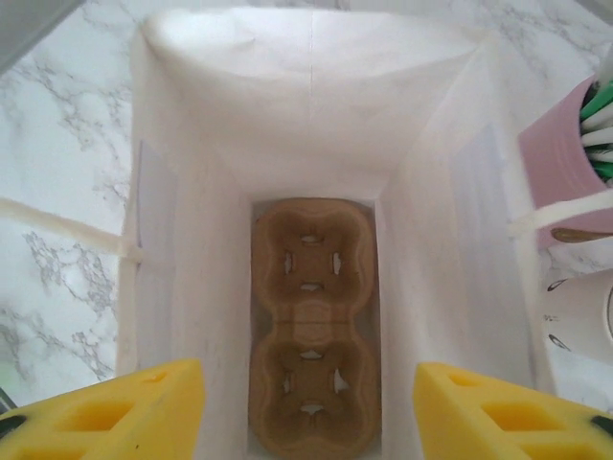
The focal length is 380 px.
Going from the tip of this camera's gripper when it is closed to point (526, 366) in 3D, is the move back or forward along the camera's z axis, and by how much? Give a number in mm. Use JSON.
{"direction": "forward", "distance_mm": 20}

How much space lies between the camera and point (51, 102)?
0.41m

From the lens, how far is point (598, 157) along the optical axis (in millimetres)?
220

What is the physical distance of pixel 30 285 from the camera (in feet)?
1.23

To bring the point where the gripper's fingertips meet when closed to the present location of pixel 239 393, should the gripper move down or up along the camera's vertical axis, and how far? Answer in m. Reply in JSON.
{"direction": "down", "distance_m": 0.082}

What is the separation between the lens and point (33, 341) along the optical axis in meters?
0.37

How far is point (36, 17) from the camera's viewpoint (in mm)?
433

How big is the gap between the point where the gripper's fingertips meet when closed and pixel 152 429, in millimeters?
39

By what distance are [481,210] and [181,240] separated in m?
0.12

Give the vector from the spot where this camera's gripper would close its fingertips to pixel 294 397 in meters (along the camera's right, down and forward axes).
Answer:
(-0.011, 0.111, 0.242)

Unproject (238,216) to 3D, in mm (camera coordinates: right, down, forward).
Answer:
(-50, -12, 274)

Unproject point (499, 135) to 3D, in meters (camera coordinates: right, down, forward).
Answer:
(0.062, -0.031, 0.121)

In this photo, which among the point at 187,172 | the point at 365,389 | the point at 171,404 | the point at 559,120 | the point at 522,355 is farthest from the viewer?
the point at 365,389

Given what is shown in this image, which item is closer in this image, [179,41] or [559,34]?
[179,41]

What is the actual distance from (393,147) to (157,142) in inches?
5.15

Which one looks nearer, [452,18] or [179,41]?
[179,41]

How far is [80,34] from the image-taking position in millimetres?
426

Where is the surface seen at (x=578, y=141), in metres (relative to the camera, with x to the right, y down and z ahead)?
(0.164, -0.055, 0.225)

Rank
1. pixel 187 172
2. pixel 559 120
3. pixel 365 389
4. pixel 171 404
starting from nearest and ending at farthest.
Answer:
1. pixel 171 404
2. pixel 187 172
3. pixel 559 120
4. pixel 365 389

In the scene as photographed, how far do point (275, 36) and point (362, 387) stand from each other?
0.883ft

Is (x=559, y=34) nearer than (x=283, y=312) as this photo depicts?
No

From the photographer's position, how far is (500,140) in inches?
4.75

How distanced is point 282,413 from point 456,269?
8.81 inches

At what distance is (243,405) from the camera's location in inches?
11.22

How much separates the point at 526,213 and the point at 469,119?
0.154 feet

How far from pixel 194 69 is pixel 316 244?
0.24 metres

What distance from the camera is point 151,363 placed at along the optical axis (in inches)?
4.97
